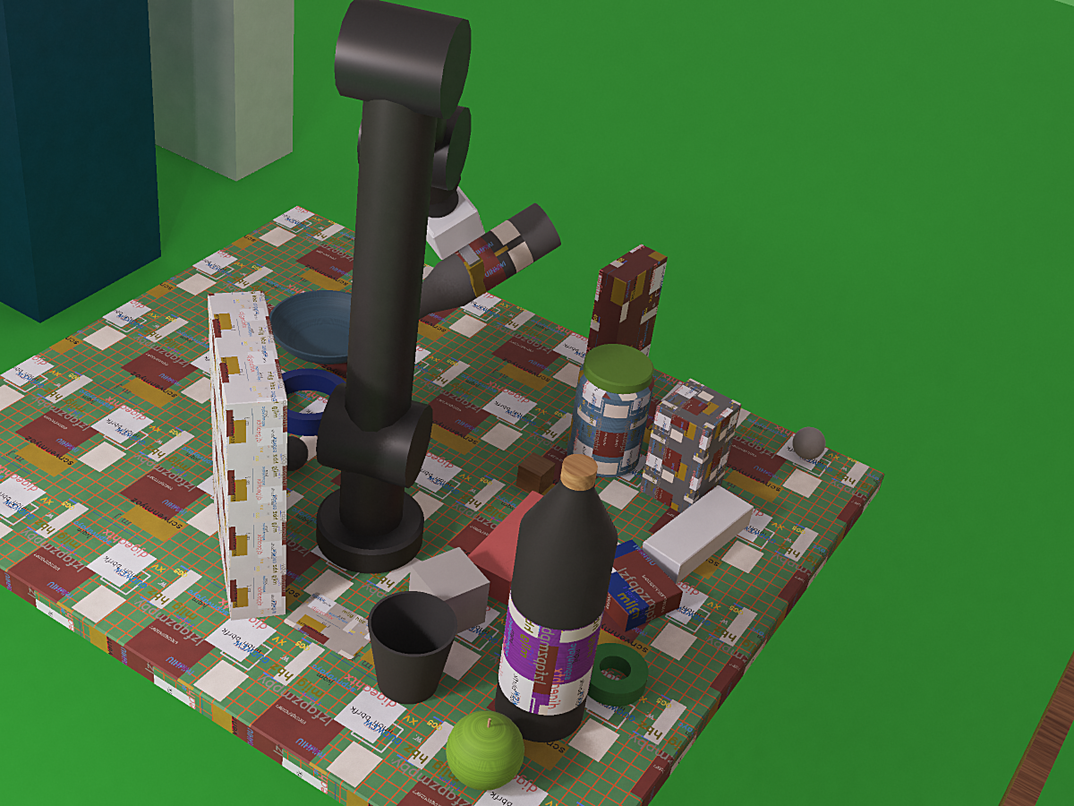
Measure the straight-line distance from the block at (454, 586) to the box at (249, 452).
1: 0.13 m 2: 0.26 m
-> 2
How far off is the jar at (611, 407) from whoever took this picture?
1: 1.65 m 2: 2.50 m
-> 1
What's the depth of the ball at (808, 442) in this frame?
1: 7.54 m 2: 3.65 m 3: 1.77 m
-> 3
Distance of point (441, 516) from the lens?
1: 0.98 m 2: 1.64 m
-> 2
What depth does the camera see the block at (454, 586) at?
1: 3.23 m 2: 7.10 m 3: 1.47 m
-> 3
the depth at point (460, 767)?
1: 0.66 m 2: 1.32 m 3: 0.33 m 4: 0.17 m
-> 2
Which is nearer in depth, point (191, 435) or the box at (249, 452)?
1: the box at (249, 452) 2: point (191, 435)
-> 1
